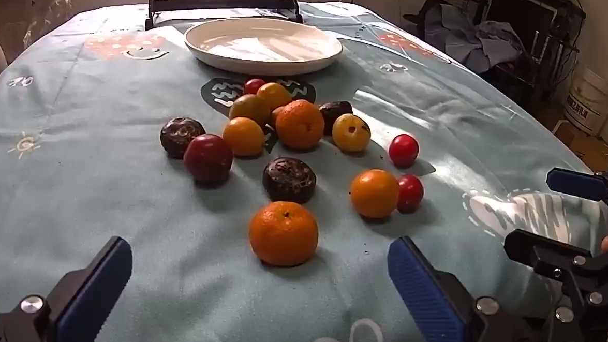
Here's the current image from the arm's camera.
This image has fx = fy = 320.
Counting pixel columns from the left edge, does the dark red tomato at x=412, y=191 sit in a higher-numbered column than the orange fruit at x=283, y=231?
Yes.
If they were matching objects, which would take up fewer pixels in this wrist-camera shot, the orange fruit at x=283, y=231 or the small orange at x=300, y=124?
The small orange.
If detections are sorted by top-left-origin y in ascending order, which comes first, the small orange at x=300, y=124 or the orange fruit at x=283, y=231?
The small orange.
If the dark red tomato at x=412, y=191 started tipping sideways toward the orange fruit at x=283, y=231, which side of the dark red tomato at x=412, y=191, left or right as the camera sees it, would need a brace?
Left.
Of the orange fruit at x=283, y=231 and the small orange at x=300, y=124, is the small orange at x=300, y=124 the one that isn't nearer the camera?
Yes.
